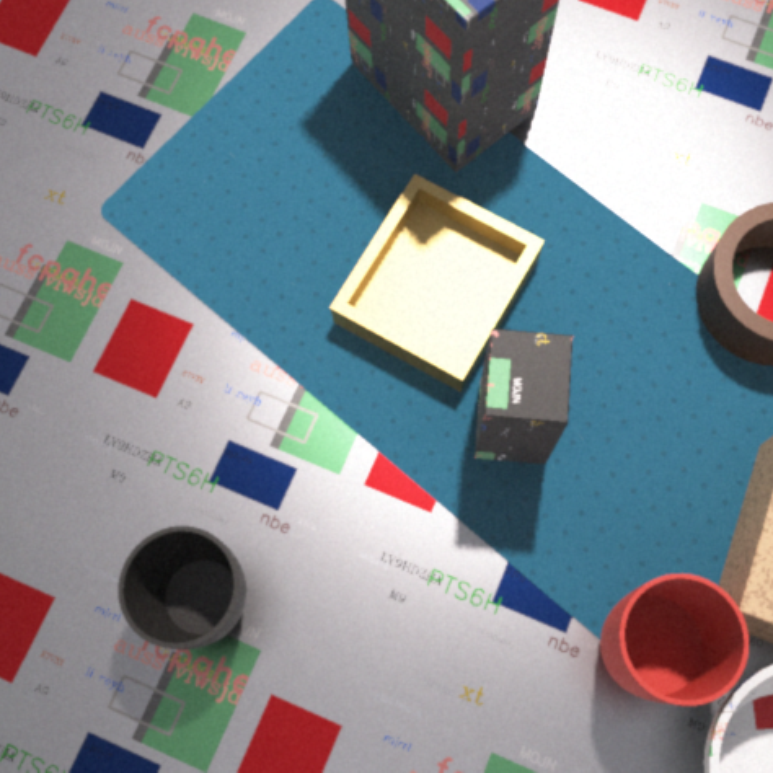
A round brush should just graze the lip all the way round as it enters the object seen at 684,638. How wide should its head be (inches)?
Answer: 2.6
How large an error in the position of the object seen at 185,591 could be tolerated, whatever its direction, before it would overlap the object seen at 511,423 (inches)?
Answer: 6.4
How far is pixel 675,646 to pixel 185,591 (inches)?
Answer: 12.3
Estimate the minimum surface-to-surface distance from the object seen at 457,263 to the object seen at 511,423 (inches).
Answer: 0.3
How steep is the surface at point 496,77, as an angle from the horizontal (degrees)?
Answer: 90
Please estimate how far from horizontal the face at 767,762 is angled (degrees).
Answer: 0
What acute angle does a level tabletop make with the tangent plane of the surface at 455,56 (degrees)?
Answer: 90
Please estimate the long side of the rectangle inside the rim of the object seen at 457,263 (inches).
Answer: 3.8
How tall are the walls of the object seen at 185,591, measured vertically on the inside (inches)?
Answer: 2.7
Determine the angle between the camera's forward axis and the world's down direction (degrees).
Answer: 16
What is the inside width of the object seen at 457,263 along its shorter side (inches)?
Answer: 3.3
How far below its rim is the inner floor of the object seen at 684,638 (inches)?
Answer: 3.2
